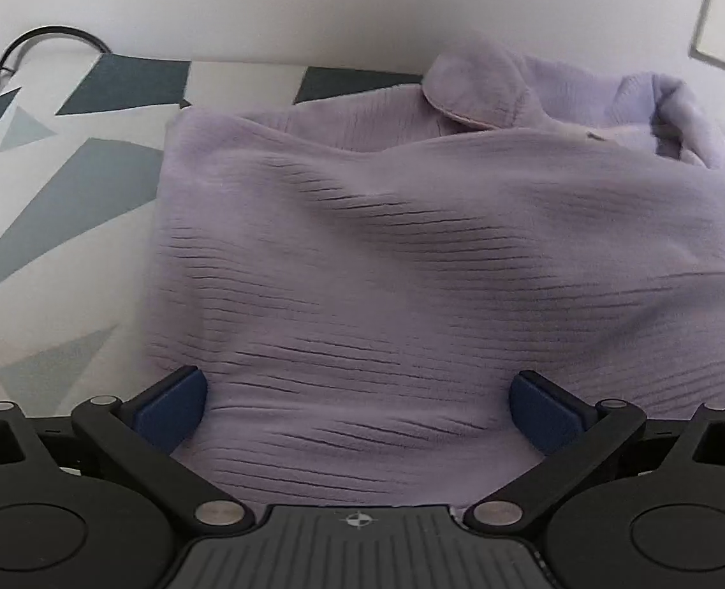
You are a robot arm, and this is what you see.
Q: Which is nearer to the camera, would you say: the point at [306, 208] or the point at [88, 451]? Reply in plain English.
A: Of the point at [306, 208] and the point at [88, 451], nearest the camera position is the point at [88, 451].
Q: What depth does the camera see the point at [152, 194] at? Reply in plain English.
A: From where the picture was taken, the point at [152, 194] is about 22.1 centimetres away.
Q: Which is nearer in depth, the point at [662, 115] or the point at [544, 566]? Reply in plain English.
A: Weighing the point at [662, 115] against the point at [544, 566] for camera distance, the nearer is the point at [544, 566].
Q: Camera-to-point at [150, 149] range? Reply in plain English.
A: The distance between the lens and the point at [150, 149] is 24.6 centimetres.
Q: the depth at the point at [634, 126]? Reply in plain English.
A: The distance between the lens and the point at [634, 126] is 26.3 centimetres.
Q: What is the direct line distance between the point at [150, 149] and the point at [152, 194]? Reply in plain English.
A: The point at [150, 149] and the point at [152, 194] sit about 4.4 centimetres from each other.
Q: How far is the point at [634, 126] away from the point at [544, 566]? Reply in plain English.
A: The straight-line distance between the point at [634, 126] and the point at [544, 566] is 30.0 centimetres.
